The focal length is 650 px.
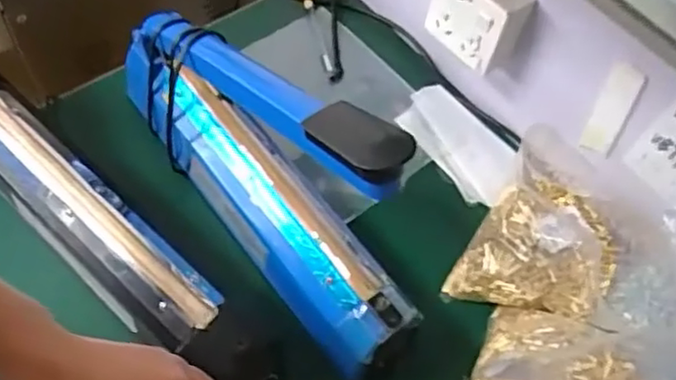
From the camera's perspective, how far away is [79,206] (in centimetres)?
54.0

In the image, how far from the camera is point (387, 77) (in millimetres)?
744

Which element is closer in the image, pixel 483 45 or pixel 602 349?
pixel 602 349

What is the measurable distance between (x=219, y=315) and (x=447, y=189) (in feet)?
0.976

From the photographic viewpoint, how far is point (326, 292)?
552mm

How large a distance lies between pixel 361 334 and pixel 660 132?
31.0cm

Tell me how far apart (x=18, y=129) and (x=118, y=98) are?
16.5cm

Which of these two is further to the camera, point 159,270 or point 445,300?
point 445,300

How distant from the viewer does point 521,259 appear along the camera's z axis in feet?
1.942

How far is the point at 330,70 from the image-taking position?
2.473 feet

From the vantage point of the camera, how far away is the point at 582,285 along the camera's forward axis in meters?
0.594

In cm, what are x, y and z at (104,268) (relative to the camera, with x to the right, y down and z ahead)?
(-19.6, 6.6, 53.6)

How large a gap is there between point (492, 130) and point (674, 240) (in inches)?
8.53

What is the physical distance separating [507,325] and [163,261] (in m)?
0.300

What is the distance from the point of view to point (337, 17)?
79.5cm

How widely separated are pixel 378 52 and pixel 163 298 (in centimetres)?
40.9

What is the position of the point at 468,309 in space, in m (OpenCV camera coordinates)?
(0.126, 0.115, 0.635)

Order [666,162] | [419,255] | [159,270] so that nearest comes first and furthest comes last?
[159,270]
[666,162]
[419,255]

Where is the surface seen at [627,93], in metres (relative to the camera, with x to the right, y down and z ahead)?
(0.255, -0.085, 0.586)

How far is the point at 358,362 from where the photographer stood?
1.766 feet

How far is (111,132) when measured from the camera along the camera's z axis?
700 mm

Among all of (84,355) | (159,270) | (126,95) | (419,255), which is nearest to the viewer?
(84,355)
